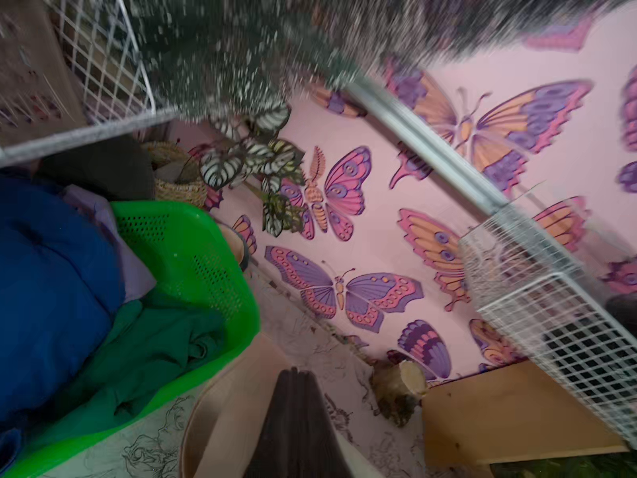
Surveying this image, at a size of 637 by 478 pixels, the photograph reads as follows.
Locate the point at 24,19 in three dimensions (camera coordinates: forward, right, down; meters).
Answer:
(0.171, -0.209, -0.146)

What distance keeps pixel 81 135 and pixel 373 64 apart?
212mm

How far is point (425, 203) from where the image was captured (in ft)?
1.525

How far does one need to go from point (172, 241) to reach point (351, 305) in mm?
387

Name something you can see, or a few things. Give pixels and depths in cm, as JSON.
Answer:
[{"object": "blue t-shirt", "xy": [11, 289], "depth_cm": 21.9}, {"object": "green basket", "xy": [185, 248], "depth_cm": 47.2}]

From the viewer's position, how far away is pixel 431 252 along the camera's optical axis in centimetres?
50.3

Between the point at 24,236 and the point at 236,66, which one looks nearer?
the point at 236,66

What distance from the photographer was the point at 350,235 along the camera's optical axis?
529 mm

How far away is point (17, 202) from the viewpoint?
25.1 centimetres

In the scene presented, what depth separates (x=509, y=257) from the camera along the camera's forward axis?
0.470 meters

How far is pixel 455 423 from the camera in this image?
0.570 metres

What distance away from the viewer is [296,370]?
9.8 centimetres

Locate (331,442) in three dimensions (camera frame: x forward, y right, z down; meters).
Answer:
(0.065, 0.003, 0.045)

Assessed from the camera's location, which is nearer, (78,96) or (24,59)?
(24,59)

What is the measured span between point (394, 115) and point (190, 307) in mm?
410

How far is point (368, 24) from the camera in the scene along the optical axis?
17.2 centimetres

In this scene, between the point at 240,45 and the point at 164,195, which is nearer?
the point at 240,45

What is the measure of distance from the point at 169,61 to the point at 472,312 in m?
0.594
